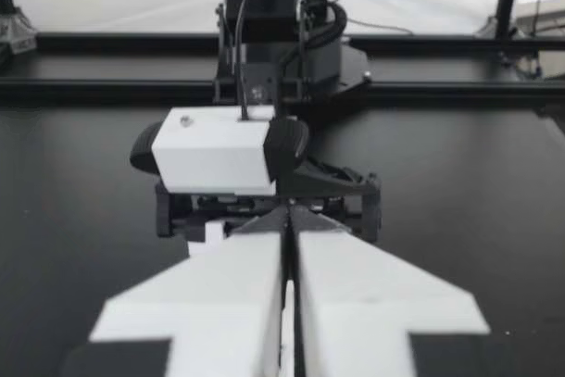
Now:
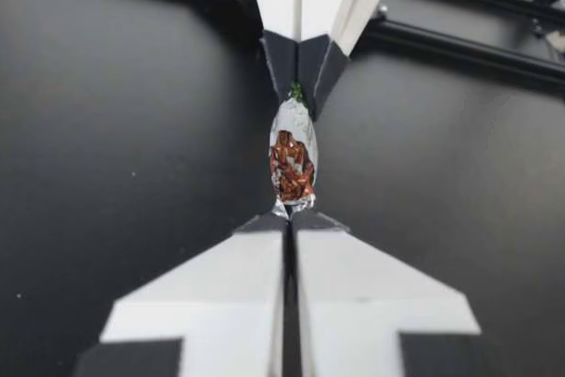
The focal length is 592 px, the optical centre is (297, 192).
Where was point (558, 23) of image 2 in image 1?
[522, 51]
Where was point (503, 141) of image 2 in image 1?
[488, 152]
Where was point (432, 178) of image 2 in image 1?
[432, 191]
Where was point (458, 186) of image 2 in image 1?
[456, 193]
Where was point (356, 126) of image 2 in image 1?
[364, 167]
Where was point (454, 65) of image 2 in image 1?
[437, 104]
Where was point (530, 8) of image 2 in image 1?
[494, 45]
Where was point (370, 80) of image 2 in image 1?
[370, 130]
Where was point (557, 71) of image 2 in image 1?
[525, 88]
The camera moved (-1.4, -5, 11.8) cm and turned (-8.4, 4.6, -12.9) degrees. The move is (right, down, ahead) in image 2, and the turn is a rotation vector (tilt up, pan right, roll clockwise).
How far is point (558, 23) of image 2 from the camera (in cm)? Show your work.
In image 1: (522, 51)
Lens distortion: small
Without the rotation = (522, 51) rotated by (8.4, -4.6, 12.9) degrees = (513, 12)
Disparity in x = 513 − 558 = -45 px
Pixels from centre = 513 − 297 = 216 px
Depth = (focal length × move right − pixels from centre × move ahead) ÷ disparity = (592 × (-1.4) − 216 × 11.8) ÷ (-45) = (-828.8 − 2548.8) ÷ (-45) = -3377.6 ÷ (-45) = 75.1 cm
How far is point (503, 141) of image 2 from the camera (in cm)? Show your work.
In image 1: (488, 152)
Lens distortion: small
Without the rotation = (488, 152) rotated by (8.4, -4.6, 12.9) degrees = (453, 104)
Disparity in x = 453 − 503 = -50 px
Pixels from centre = 453 − 297 = 156 px
Depth = (focal length × move right − pixels from centre × move ahead) ÷ disparity = (592 × (-1.4) − 156 × 11.8) ÷ (-50) = (-828.8 − 1840.8) ÷ (-50) = -2669.6 ÷ (-50) = 53.4 cm
